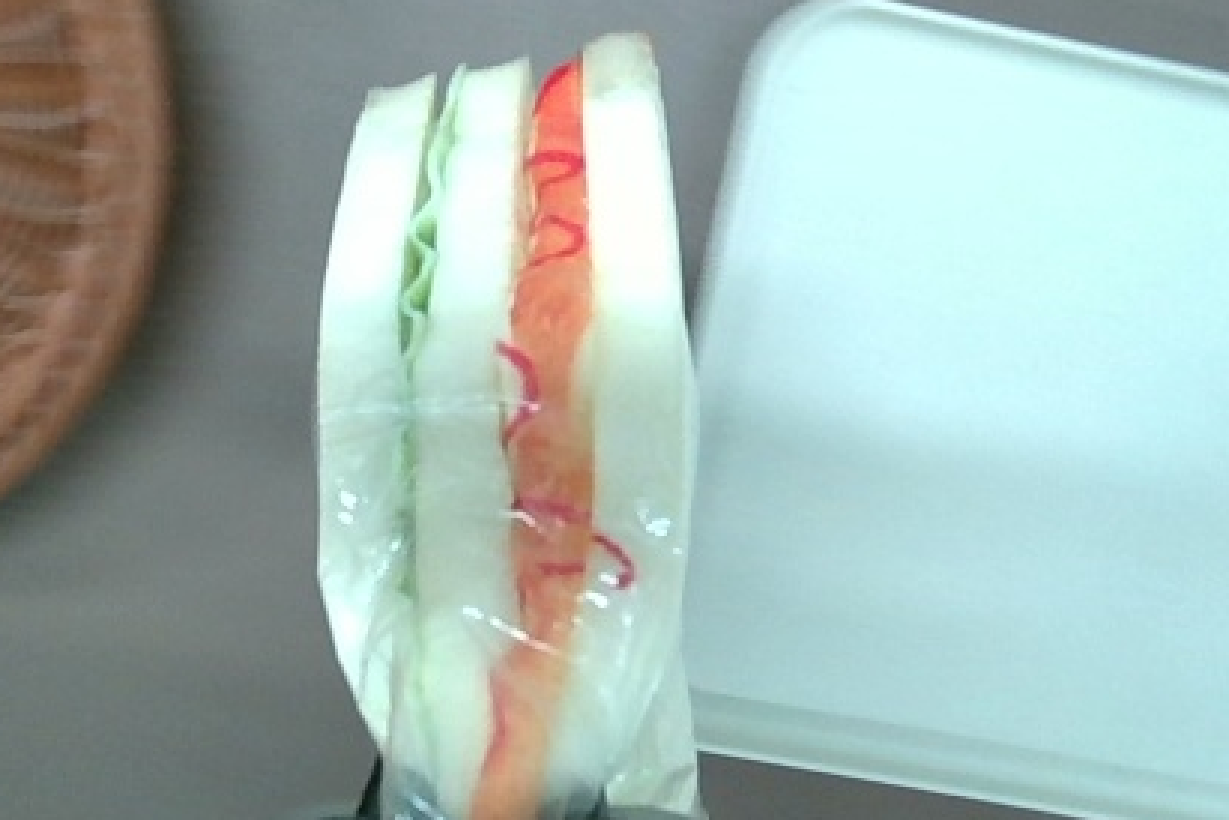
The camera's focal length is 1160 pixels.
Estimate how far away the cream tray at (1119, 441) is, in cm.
41.2
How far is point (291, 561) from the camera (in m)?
0.413
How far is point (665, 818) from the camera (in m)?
0.128
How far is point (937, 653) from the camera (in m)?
0.417
